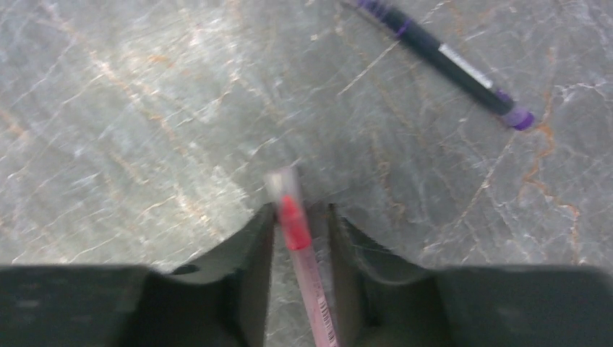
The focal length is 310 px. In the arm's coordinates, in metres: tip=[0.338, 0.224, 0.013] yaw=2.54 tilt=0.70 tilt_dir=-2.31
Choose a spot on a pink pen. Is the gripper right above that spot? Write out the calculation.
Pink pen: at (282, 180)
Spot straight below the gripper: (301, 208)
Gap right in the image ≈ -0.009 m
Gap up in the image ≈ 0.013 m
Image right, in the arm's axes = (cos(yaw), sin(yaw)) = (cos(2.54), sin(2.54)) = (-0.824, 0.566)
Image up, in the arm's axes = (-sin(yaw), cos(yaw)) = (-0.566, -0.824)
Move = gap right × image right + gap up × image up = -0.009 × (-0.824, 0.566) + 0.013 × (-0.566, -0.824) = (0.000, -0.016) m
Target = tip + move = (0.338, 0.224) + (0.000, -0.016) = (0.338, 0.208) m
Distance to move = √(0.000² + (-0.016)²) = 0.016 m
Lined up (within 0.02 m)? 0.016 < 0.02, so yes
